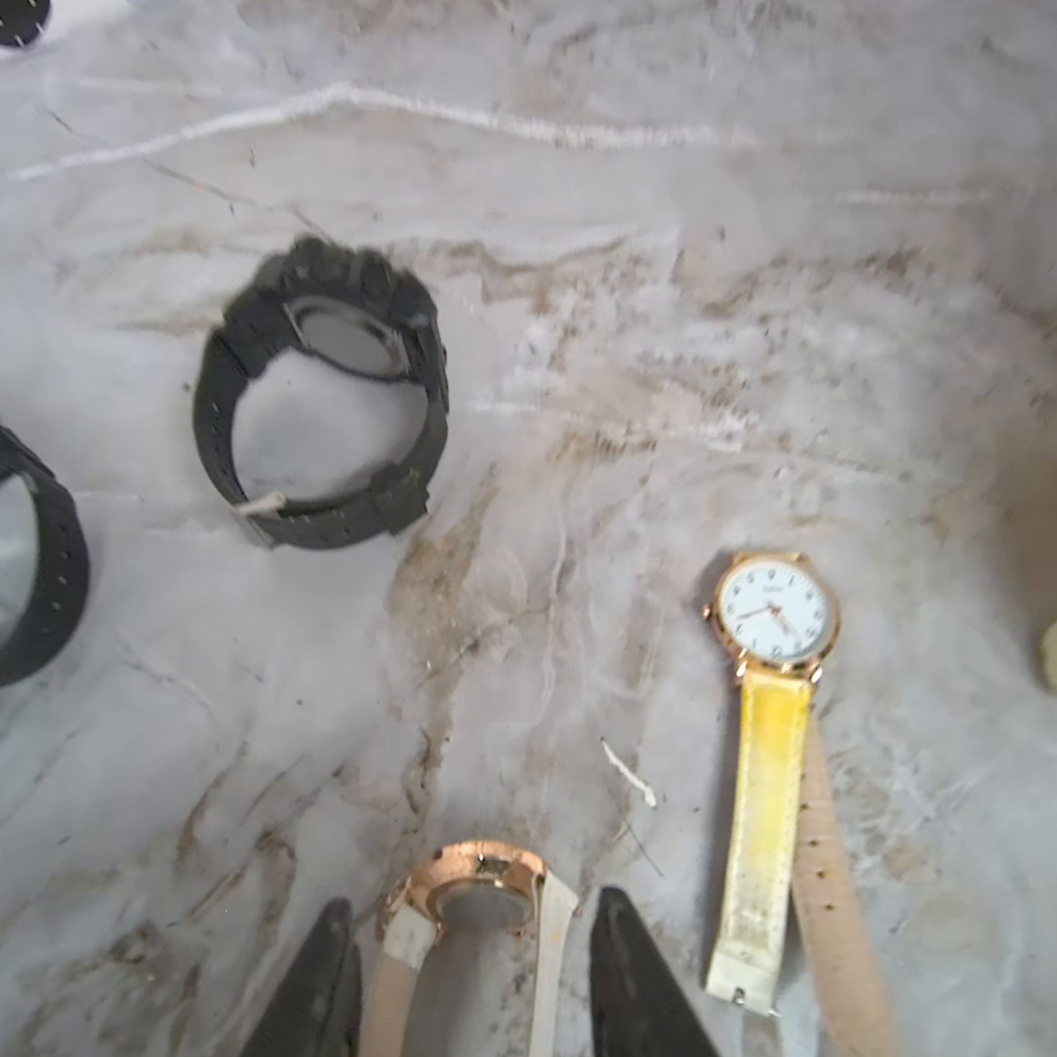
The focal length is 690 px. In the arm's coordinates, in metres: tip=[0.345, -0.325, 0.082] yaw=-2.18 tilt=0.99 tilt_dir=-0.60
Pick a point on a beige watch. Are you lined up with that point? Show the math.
Beige watch: at (484, 885)
Where the gripper would land, going straight down: (465, 942)
Offset right in the picture ≈ 0.004 m
Offset up in the picture ≈ 0.010 m
Picture right, in the arm's axes = (cos(yaw), sin(yaw)) = (cos(-2.18), sin(-2.18)) = (-0.572, -0.820)
Picture up, in the arm's axes = (-sin(yaw), cos(yaw)) = (0.820, -0.572)
Move = offset right × picture right + offset up × picture up = 0.004 × (-0.572, -0.820) + 0.010 × (0.820, -0.572) = (0.006, -0.009) m
Goal = tip + move = (0.345, -0.325) + (0.006, -0.009) = (0.351, -0.334) m
Length of the move = √(0.006² + (-0.009)²) = 0.011 m
Lined up (within 0.02 m)? 0.011 < 0.02, so yes
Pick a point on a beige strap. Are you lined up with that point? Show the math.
Beige strap: at (852, 992)
Where the gripper would land, going straight down: (465, 942)
Offset right in the picture ≈ 0.081 m
Offset up in the picture ≈ -0.009 m
Picture right, in the arm's axes = (cos(yaw), sin(yaw)) = (cos(-2.18), sin(-2.18)) = (-0.572, -0.820)
Picture up, in the arm's axes = (-sin(yaw), cos(yaw)) = (0.820, -0.572)
Move = offset right × picture right + offset up × picture up = 0.081 × (-0.572, -0.820) + (-0.009) × (0.820, -0.572) = (-0.054, -0.061) m
Goal = tip + move = (0.345, -0.325) + (-0.054, -0.061) = (0.291, -0.386) m
Length of the move = √((-0.054)² + (-0.061)²) = 0.081 m
Lined up (within 0.02 m)? 0.081 ≥ 0.02, so no
